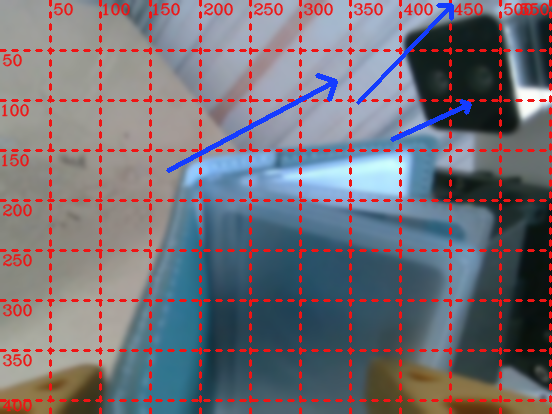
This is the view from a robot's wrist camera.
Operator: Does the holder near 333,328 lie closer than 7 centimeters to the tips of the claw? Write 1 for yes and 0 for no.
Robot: 1
